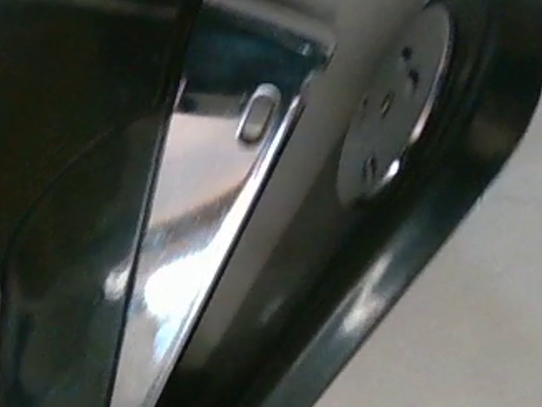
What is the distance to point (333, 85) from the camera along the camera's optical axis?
104 mm

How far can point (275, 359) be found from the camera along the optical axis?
9.6 centimetres

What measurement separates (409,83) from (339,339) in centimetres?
3.5

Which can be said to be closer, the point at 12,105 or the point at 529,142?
the point at 12,105

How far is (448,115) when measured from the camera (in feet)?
0.240

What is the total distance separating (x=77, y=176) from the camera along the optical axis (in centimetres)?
8.4

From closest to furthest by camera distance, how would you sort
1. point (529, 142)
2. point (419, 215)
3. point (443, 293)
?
point (419, 215)
point (529, 142)
point (443, 293)

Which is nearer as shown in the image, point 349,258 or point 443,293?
point 349,258

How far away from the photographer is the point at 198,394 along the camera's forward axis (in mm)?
131

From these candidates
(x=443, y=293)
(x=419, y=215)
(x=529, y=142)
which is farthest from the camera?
(x=443, y=293)

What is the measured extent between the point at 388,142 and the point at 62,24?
4.1 centimetres

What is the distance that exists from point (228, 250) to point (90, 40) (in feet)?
0.123

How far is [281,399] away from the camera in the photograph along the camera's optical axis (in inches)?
3.79

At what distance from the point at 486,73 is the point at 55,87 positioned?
1.93 inches

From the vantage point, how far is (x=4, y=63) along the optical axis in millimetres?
75

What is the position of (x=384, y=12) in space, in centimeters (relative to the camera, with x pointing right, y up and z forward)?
(1.7, 2.9, 9.8)

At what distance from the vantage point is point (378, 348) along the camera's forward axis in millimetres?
141

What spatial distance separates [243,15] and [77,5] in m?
0.019

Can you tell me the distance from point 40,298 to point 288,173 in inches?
1.80

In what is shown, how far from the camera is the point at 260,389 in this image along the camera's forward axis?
0.098 m

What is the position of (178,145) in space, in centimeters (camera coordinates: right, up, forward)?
(-1.2, 0.8, 8.5)

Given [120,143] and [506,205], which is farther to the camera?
[506,205]

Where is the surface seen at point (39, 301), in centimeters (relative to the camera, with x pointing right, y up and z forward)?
(-3.5, -1.5, 9.6)
